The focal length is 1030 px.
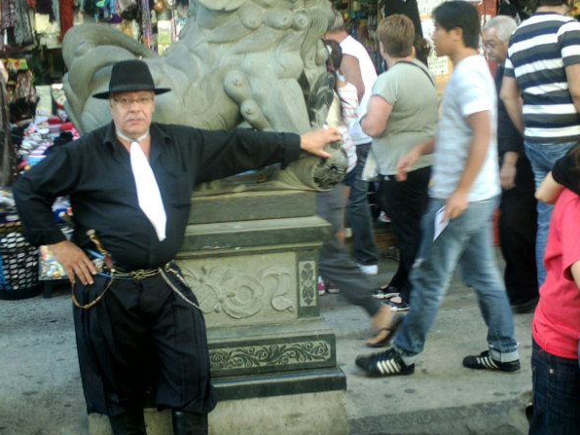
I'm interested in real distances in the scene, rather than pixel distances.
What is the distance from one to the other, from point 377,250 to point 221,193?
129 inches

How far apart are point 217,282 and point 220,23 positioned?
3.78 feet

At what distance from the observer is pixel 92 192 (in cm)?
409

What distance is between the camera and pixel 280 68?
4.54 m

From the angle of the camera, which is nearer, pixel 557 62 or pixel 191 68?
pixel 191 68

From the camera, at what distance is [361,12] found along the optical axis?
950 cm

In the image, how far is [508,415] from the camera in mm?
5023

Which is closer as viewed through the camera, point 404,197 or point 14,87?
point 404,197

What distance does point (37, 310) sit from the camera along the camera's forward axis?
7.06m

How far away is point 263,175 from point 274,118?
27 centimetres

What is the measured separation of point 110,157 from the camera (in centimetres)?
410

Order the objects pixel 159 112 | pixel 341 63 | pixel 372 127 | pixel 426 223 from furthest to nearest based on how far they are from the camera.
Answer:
pixel 341 63
pixel 372 127
pixel 426 223
pixel 159 112

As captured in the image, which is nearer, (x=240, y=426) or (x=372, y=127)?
(x=240, y=426)

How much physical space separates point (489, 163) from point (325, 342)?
1308 millimetres

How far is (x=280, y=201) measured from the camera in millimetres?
4536

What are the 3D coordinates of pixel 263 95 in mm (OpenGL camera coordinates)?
(-118, 534, -4508)

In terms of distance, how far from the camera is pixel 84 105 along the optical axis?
16.2 ft

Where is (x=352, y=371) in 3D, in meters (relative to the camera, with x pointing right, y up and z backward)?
(0.33, -0.82, -5.50)

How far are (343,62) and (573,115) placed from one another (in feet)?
6.94

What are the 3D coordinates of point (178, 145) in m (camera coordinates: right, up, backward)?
(-0.46, 0.30, -4.22)

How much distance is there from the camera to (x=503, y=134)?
6.67 meters

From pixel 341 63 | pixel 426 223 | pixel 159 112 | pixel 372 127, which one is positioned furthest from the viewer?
pixel 341 63

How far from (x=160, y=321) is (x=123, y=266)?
10.8 inches
